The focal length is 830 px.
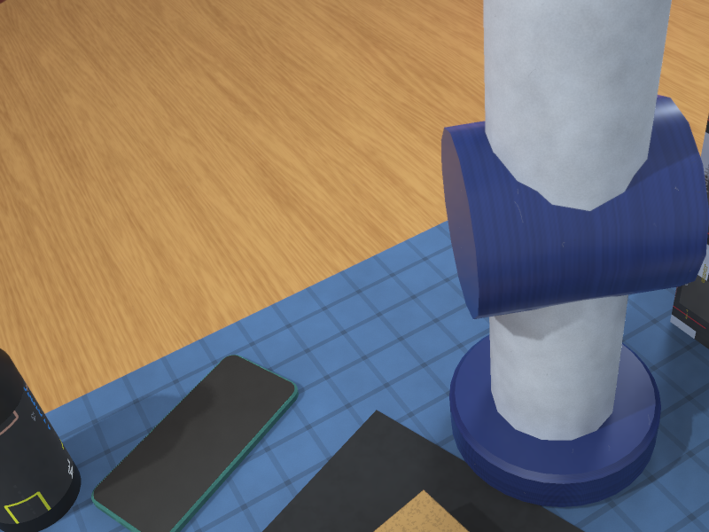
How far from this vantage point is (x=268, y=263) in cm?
213.2

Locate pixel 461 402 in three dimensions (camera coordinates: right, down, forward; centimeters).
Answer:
(7.4, 9.4, 57.2)

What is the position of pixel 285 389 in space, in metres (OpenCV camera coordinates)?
(-0.053, 0.095, 0.639)

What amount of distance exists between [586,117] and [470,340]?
1.039 feet

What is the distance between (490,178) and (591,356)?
14.2 cm

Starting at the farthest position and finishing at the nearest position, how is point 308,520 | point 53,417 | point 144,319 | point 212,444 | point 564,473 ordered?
point 144,319
point 53,417
point 212,444
point 308,520
point 564,473

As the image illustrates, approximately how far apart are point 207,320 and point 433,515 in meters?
1.55

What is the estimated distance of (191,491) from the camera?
1.906 feet

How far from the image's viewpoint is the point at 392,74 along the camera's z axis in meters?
2.76

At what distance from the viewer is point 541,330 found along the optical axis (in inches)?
18.70

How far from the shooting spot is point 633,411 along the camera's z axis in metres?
0.55

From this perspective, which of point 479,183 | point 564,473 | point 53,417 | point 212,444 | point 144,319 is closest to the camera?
point 479,183

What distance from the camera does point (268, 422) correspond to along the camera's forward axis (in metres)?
0.62

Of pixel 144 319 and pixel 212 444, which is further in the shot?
pixel 144 319

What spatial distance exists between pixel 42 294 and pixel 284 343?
5.415ft

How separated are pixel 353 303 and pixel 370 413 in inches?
4.67

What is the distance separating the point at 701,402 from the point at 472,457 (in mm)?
175

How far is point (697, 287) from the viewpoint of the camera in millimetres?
605

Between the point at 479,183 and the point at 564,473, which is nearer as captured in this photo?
the point at 479,183

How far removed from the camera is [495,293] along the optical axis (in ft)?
1.40

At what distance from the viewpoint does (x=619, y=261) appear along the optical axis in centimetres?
42.0

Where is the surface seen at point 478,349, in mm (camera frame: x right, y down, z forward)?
(90, 61, 606)
